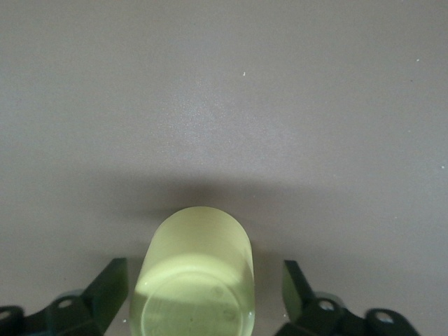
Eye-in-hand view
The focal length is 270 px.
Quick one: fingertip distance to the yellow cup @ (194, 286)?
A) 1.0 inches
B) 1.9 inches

B)

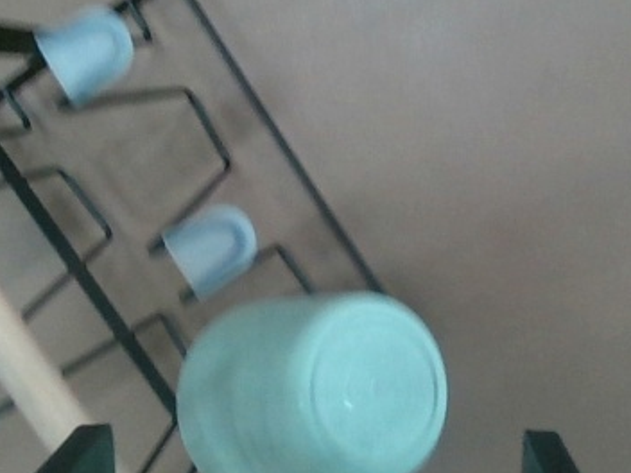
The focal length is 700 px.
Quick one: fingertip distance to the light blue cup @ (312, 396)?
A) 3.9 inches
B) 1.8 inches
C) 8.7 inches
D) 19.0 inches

B)

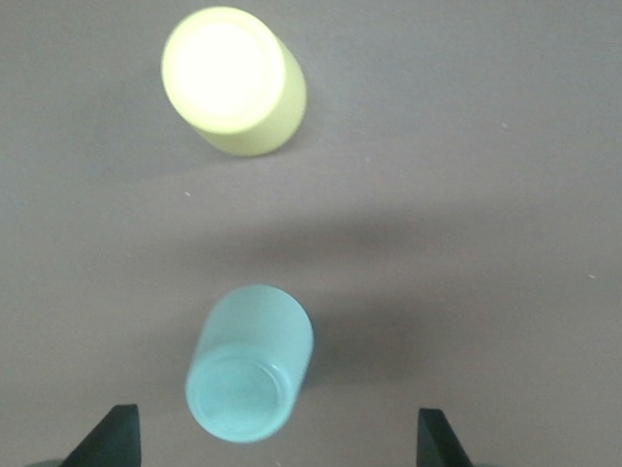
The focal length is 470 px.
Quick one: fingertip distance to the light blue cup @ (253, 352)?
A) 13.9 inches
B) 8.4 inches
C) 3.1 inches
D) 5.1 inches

C)

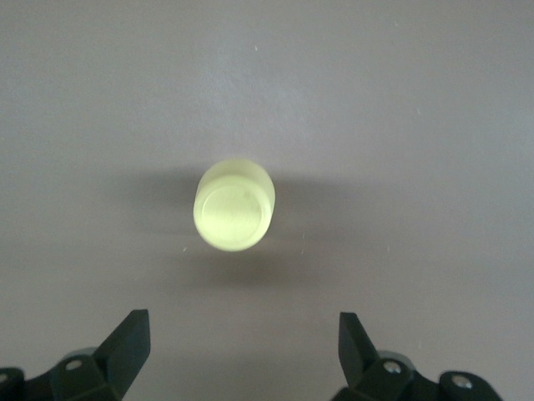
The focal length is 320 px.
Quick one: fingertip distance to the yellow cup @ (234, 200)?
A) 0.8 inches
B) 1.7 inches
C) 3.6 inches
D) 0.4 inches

C)

